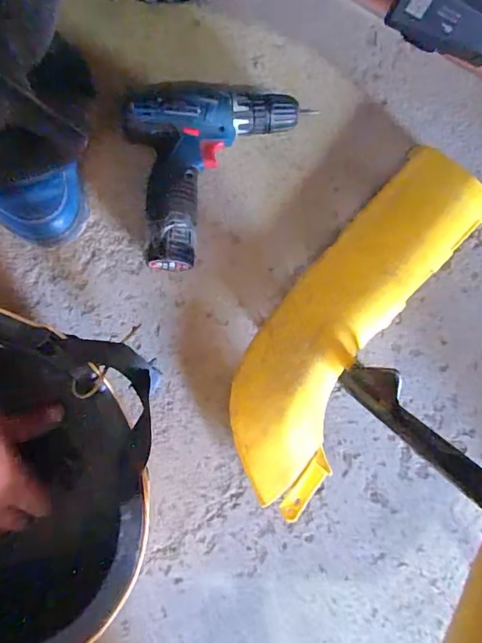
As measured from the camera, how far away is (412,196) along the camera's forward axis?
1.618ft

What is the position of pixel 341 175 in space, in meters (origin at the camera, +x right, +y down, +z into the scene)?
(0.115, -0.169, 0.514)

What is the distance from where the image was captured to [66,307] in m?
0.460

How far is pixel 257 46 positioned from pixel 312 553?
0.552 m

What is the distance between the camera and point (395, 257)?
475mm

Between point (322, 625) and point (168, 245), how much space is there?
394mm

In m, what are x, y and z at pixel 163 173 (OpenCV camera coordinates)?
(-0.079, -0.150, 0.441)

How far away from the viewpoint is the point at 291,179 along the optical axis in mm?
512

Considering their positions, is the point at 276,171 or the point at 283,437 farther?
the point at 276,171

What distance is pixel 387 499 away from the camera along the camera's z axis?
0.472 metres

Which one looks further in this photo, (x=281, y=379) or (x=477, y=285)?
(x=477, y=285)

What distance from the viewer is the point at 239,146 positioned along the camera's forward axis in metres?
0.508

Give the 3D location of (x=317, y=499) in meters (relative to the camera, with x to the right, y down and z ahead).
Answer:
(0.074, 0.176, 0.466)

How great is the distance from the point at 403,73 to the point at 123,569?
1.882ft

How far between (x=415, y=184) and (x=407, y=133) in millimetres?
68

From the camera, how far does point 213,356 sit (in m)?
0.468

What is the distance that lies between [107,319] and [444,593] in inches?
16.98

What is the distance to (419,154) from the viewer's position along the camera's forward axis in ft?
1.665

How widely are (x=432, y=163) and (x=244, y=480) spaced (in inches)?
15.61

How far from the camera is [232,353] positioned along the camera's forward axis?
0.464 metres
